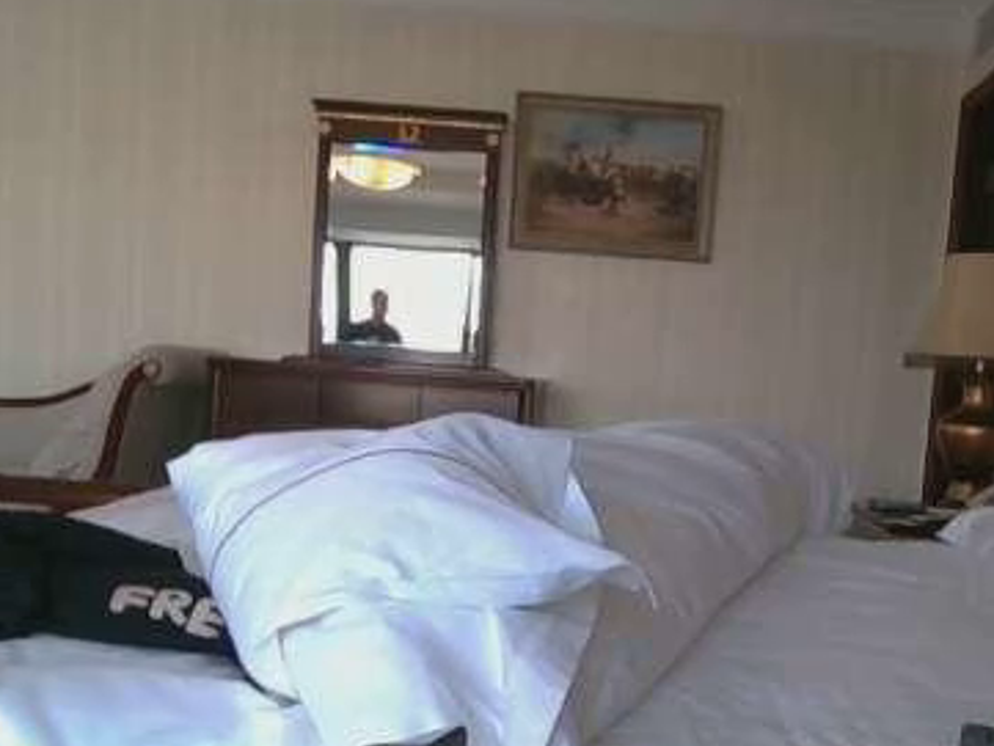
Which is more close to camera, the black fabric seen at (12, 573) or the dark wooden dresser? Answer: The black fabric
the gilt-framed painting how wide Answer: 0.76 m
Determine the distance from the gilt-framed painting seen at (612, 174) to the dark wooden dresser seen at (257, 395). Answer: 1.56 m
